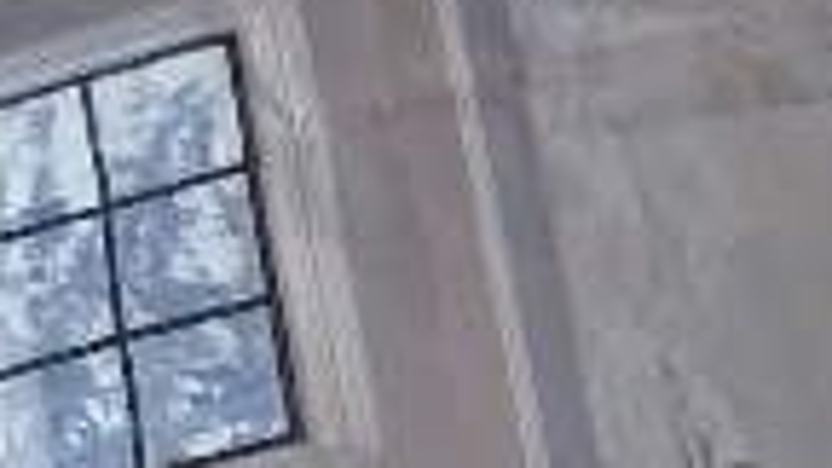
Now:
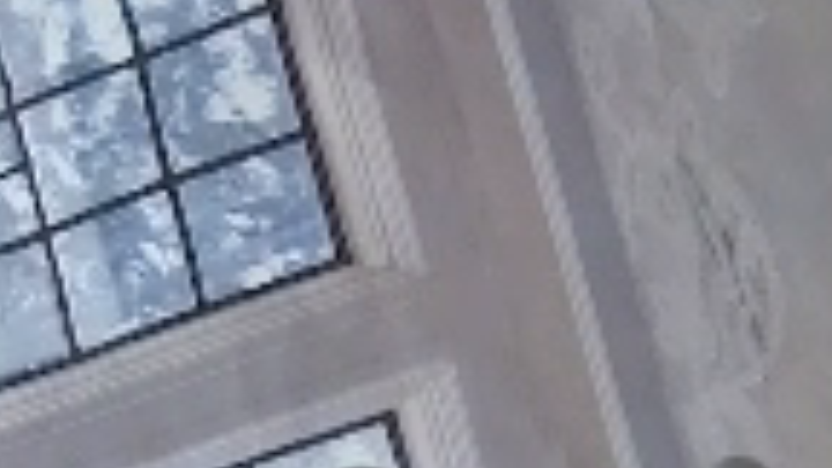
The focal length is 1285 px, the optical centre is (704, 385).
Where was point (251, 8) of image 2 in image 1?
[226, 166]
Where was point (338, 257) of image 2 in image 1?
[289, 432]
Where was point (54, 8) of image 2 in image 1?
[23, 149]
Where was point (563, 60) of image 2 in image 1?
[548, 250]
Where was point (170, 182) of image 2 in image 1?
[122, 338]
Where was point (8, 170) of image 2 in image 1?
out of view
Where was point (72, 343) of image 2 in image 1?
out of view
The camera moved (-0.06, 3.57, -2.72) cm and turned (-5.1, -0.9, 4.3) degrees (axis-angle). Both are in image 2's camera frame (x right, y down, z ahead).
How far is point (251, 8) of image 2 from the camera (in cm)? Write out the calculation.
Same point in image 1: (226, 166)
Lens distortion: small, but non-square pixels can throw off triangulation
Depth ≈ 56.9 cm
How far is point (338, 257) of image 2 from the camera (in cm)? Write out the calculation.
Same point in image 1: (289, 432)
Lens distortion: small, but non-square pixels can throw off triangulation
Depth ≈ 56.3 cm
